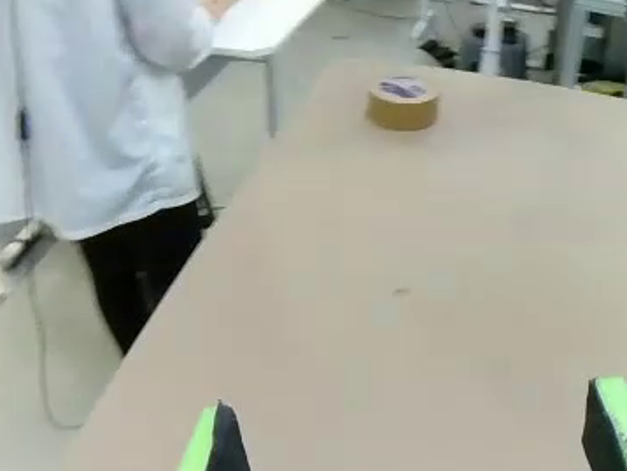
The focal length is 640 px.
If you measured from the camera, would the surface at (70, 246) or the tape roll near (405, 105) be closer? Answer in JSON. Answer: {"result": "tape roll near (405, 105)"}
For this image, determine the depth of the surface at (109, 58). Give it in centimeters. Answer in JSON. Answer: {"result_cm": 86.8}
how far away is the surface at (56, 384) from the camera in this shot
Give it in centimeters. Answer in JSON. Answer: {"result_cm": 164.6}
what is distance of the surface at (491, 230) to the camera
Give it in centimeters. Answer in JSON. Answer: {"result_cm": 74.5}
